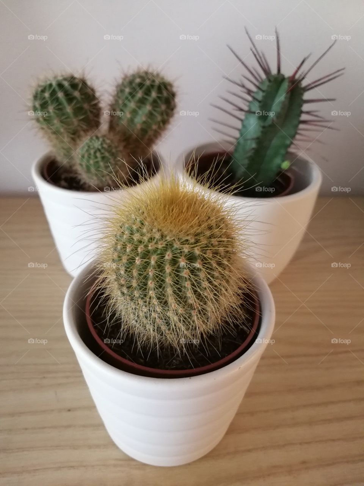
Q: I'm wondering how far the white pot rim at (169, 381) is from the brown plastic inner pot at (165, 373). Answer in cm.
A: 0.8
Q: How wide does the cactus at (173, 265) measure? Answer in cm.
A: 4.9
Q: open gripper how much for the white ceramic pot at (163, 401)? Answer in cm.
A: 7.6
